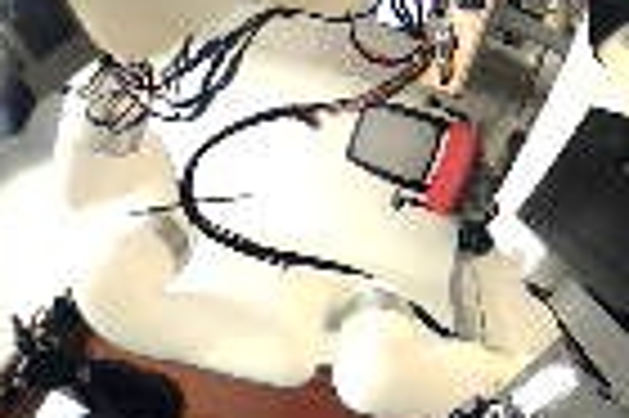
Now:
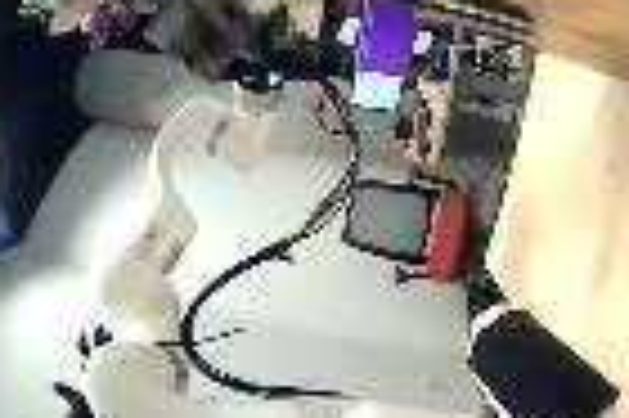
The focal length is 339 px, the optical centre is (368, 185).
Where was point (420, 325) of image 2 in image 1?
[418, 256]
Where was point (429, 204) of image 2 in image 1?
[438, 133]
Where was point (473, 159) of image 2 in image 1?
[492, 95]
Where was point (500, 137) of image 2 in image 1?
[521, 80]
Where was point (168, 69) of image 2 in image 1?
out of view
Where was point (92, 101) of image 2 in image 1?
out of view
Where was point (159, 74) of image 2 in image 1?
out of view
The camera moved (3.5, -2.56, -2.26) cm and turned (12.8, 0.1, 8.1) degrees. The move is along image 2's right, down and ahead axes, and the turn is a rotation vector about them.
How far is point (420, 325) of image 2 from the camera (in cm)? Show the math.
Match in image 1: (418, 256)
Lens distortion: too large to triangulate
Depth by eye ≈ 222.2 cm
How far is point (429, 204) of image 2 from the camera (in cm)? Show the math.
Match in image 1: (438, 133)
Lens distortion: small
With the camera's turn undone = (438, 133) rotated by (-12.8, -0.1, -8.1) degrees = (434, 200)
Shift in x = 434 - 429 = 5 px, too small to triangulate
Depth by eye ≈ 202.6 cm
